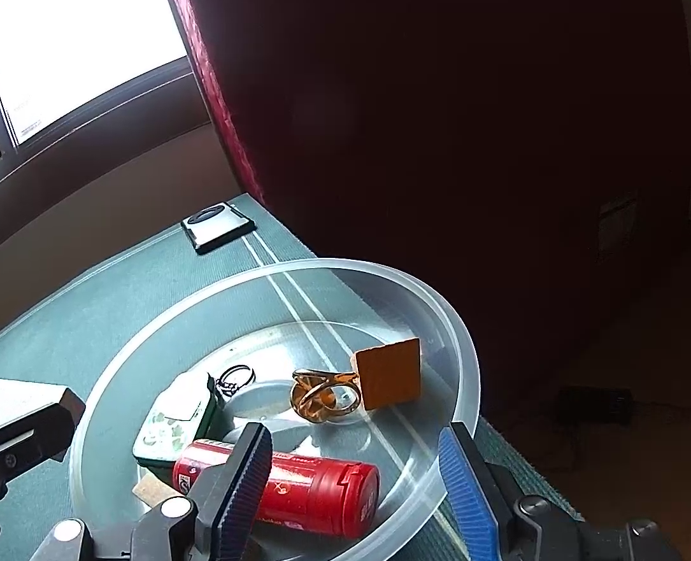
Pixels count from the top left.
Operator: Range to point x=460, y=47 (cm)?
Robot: 55.2cm from the camera.
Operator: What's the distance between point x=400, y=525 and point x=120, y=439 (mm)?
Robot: It comes to 181mm.
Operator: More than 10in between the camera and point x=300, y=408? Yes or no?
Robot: no
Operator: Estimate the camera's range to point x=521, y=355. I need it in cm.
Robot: That's 88.1cm.
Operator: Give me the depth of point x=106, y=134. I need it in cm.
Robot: About 61.1cm from the camera.
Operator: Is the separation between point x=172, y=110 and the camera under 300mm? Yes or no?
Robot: no
